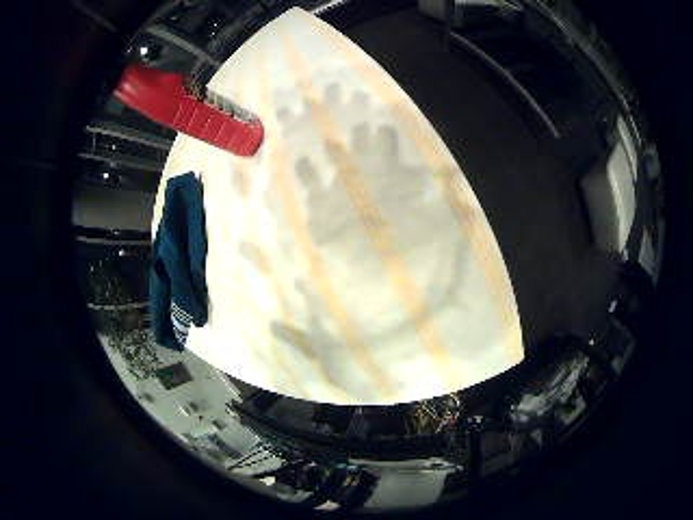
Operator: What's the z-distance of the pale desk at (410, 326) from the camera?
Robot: 11.4cm
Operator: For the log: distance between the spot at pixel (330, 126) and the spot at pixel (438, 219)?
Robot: 12.9cm
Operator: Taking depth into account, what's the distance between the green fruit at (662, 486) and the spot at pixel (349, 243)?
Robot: I can't tell, because I don't see any green fruit.
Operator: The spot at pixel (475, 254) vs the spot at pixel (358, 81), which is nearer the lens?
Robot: the spot at pixel (475, 254)
